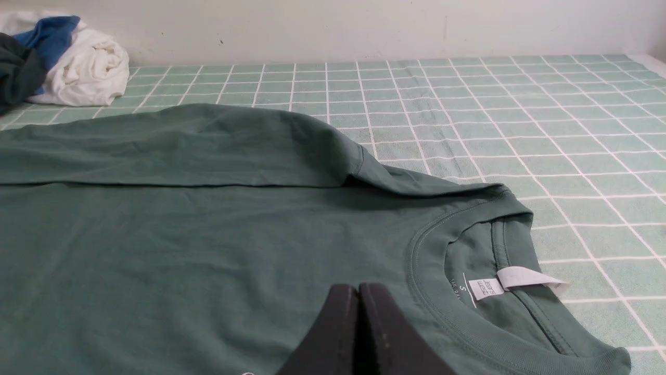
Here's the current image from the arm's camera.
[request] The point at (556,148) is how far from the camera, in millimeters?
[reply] 507 millimeters
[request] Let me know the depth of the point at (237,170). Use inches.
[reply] 18.3 inches
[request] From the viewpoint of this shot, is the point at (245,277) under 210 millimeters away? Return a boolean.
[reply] false
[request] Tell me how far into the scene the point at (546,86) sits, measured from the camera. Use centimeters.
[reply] 65.8 centimeters
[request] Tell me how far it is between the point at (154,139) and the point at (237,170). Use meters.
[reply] 0.113 meters
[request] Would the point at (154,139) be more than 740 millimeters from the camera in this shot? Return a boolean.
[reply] false
